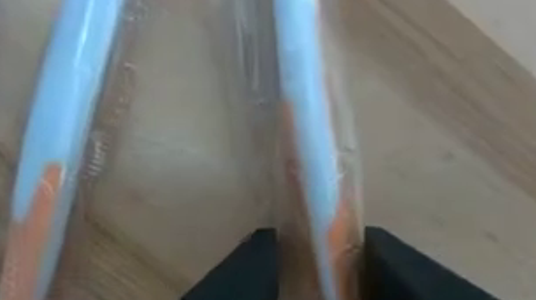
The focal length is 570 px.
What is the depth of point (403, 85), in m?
0.109
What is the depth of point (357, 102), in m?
0.109
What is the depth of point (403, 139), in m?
0.109
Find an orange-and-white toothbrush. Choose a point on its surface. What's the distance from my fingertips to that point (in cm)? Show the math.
Where the fingertips would meet: at (330, 259), depth ~ 10.9 cm
Orange-and-white toothbrush: at (74, 69), depth ~ 10.2 cm
Ahead = object depth - fingertip depth = 10.2 - 10.9 = -0.7 cm
Right of the fingertips ~ -4.6 cm
Down from the fingertips ~ -3.5 cm
Distance = sqrt(ahead**2 + right**2 + down**2) = sqrt((-0.7)**2 + (-4.6)**2 + (-3.5)**2) = 5.8 cm
